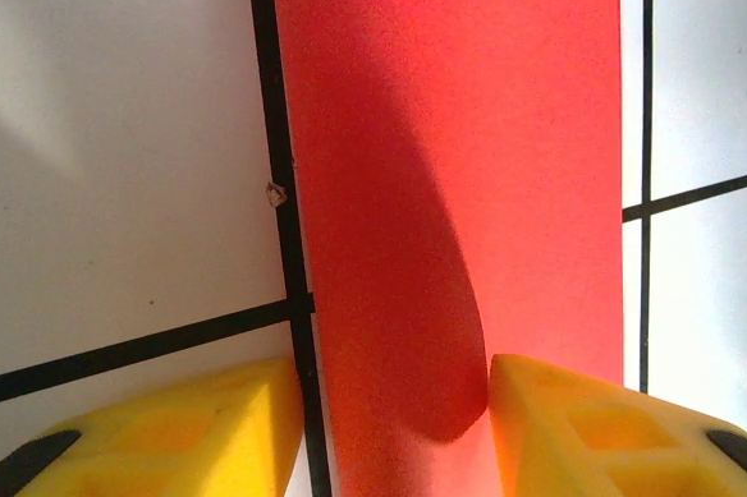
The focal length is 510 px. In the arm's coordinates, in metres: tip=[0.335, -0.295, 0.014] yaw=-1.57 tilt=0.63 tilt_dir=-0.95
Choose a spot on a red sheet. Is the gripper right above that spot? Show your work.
Red sheet: pixel (449, 12)
Spot straight below the gripper: (387, 377)
Offset right in the picture ≈ 0.010 m
Offset up in the picture ≈ 0.066 m
Picture right, in the arm's axes = (cos(yaw), sin(yaw)) = (cos(-1.57), sin(-1.57)) = (0.001, -1.000)
Picture up, in the arm's axes = (-sin(yaw), cos(yaw)) = (1.000, 0.001)
Move = offset right × picture right + offset up × picture up = 0.010 × (0.001, -1.000) + 0.066 × (1.000, 0.001) = (0.066, -0.010) m
New position = tip + move = (0.335, -0.295) + (0.066, -0.010) = (0.401, -0.305) m
Distance to move = √(0.066² + (-0.010)²) = 0.067 m
Lined up (within 0.02 m)? 0.067 ≥ 0.02, so no
